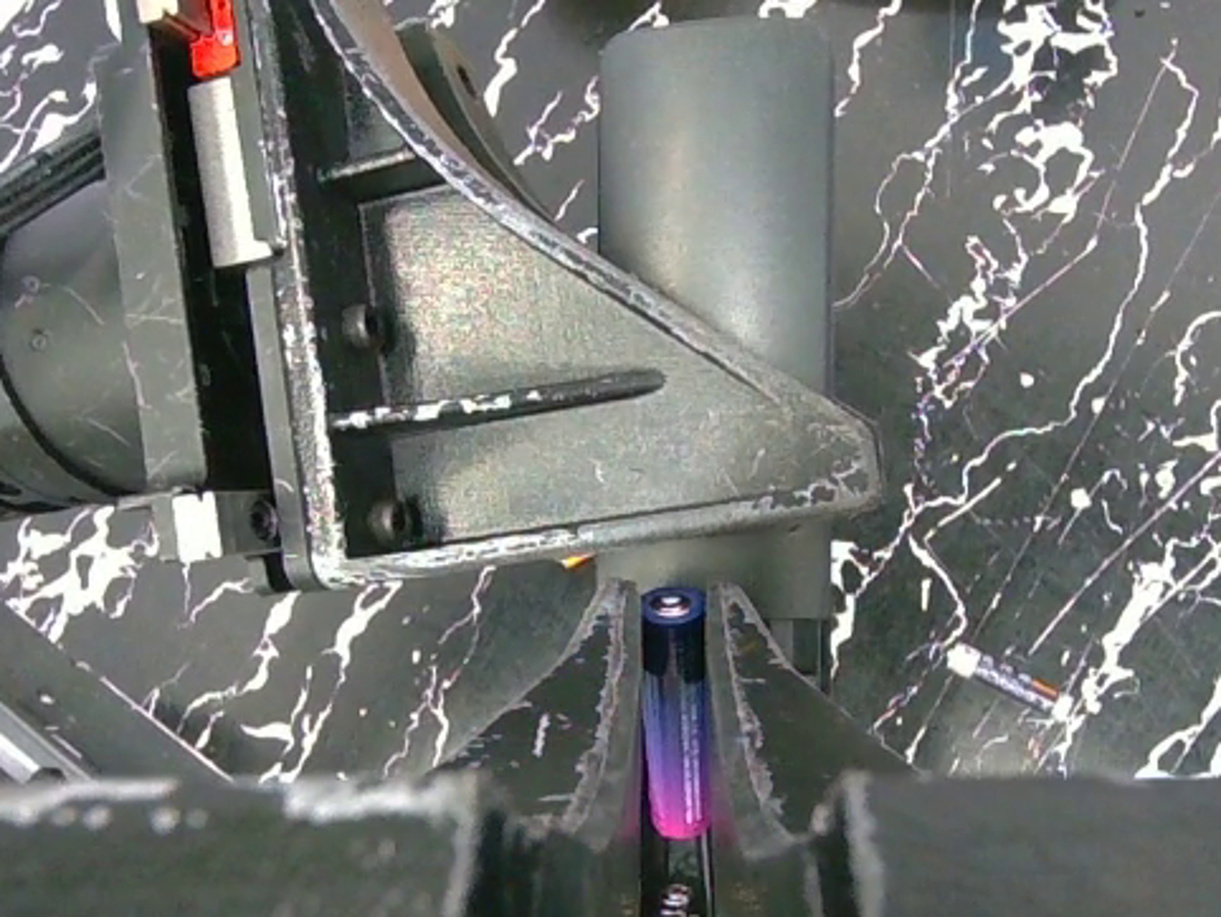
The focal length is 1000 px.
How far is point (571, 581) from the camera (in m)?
0.386
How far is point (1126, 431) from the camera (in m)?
0.358
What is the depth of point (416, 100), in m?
0.153
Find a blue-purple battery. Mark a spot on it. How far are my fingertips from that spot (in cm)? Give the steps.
Where the fingertips would meet: at (687, 616), depth ≈ 14.9 cm
Blue-purple battery: at (675, 614), depth ≈ 13.5 cm
Forward = object depth - fingertip depth = 13.5 - 14.9 = -1.4 cm
Right of the fingertips ≈ -0.1 cm
Down from the fingertips ≈ -0.2 cm
Straight-line distance = sqrt(forward^2 + right^2 + down^2) = sqrt((-1.4)^2 + (-0.1)^2 + (-0.2)^2) = 1.4 cm
